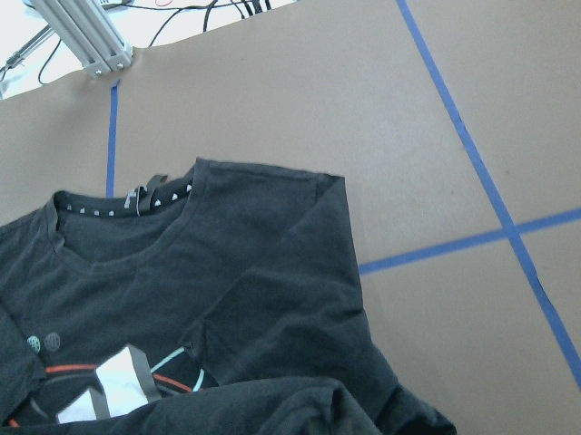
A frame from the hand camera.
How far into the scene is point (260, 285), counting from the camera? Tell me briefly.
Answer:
Somewhere near 0.398 meters.
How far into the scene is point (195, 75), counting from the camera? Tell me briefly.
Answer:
Somewhere near 0.560 meters.
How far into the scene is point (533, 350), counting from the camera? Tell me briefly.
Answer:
Somewhere near 0.326 meters.
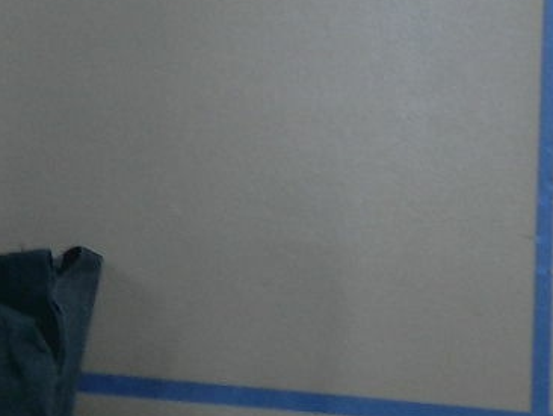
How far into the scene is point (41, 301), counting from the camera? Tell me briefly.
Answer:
Somewhere near 0.335 meters.
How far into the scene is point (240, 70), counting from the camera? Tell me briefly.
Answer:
Somewhere near 0.382 meters.
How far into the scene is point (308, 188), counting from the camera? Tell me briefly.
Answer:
Somewhere near 0.365 meters.
